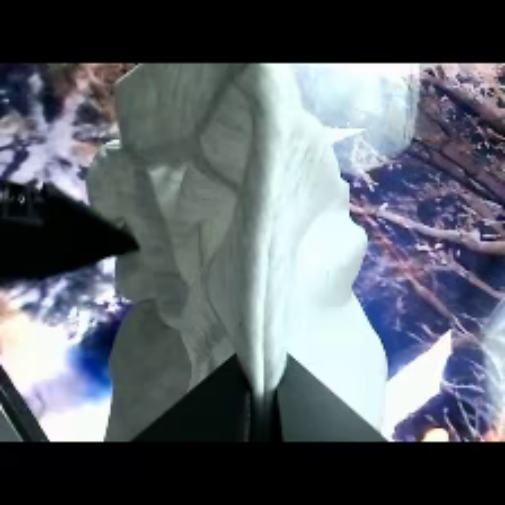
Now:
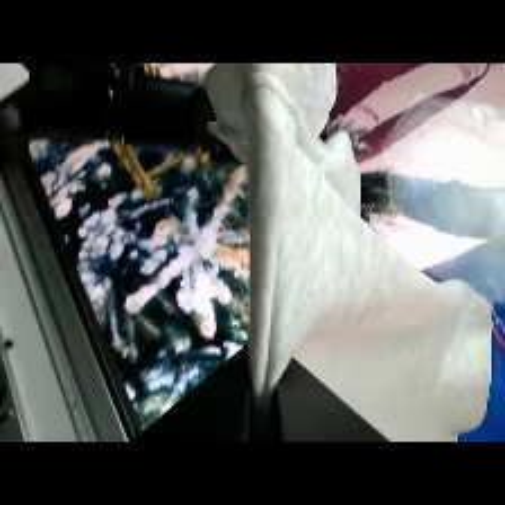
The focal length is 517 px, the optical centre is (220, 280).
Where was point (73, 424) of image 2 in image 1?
out of view
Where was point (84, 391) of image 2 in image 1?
out of view
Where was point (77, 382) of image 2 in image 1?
out of view
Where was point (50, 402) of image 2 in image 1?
out of view
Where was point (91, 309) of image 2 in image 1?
out of view
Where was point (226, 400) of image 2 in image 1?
on the gripper
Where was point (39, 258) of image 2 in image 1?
out of view
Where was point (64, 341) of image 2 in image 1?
out of view
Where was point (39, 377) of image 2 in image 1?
out of view
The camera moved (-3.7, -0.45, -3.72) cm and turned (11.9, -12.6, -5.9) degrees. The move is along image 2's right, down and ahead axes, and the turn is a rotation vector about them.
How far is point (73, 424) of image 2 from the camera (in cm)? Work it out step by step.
Match in image 1: out of view, so can't triangulate
Depth by eye ≈ 64.8 cm
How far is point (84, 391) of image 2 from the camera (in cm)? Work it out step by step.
Match in image 1: out of view, so can't triangulate
Depth by eye ≈ 67.2 cm
